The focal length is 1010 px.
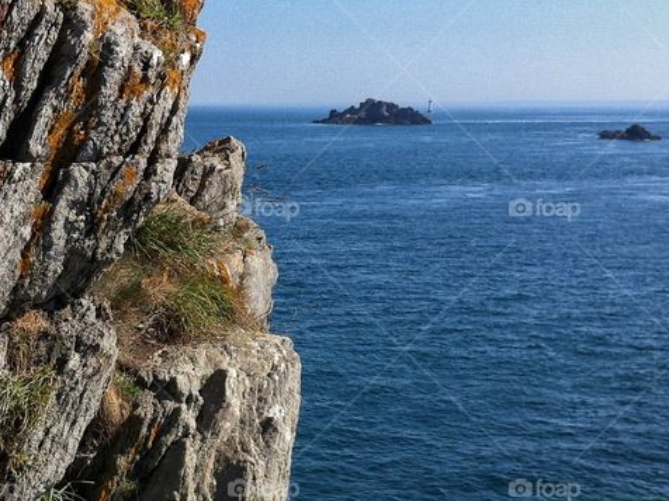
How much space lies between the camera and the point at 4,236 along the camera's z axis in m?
12.9

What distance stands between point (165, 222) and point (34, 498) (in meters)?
5.50

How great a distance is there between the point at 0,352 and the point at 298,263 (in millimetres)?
56903

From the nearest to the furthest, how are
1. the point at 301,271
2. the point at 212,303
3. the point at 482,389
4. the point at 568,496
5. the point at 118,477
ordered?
the point at 118,477 → the point at 212,303 → the point at 568,496 → the point at 482,389 → the point at 301,271

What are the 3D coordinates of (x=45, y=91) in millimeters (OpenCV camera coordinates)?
(-3908, -2153, 13401)

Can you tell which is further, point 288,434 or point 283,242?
point 283,242

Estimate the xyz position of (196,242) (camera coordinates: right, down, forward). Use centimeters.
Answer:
(-238, -14, 1715)

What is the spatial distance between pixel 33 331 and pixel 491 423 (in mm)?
32418

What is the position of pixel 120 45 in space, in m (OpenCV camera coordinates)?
(-2.97, -2.84, 13.81)

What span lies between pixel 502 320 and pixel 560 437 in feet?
55.5

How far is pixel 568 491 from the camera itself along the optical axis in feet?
125

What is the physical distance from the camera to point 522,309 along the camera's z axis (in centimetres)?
6164

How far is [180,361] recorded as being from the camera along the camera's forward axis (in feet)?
49.1

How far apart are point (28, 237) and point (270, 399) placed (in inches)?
183

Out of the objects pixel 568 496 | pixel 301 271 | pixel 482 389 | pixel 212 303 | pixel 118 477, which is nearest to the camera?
pixel 118 477

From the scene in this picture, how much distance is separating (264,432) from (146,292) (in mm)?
3003

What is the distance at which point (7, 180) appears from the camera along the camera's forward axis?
13018mm

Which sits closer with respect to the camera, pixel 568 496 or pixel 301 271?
pixel 568 496

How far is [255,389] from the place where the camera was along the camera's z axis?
50.5ft

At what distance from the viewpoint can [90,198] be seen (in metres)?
13.6

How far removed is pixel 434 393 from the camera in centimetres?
4634

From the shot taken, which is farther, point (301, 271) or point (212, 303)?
point (301, 271)

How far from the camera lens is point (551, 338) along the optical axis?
55601 mm
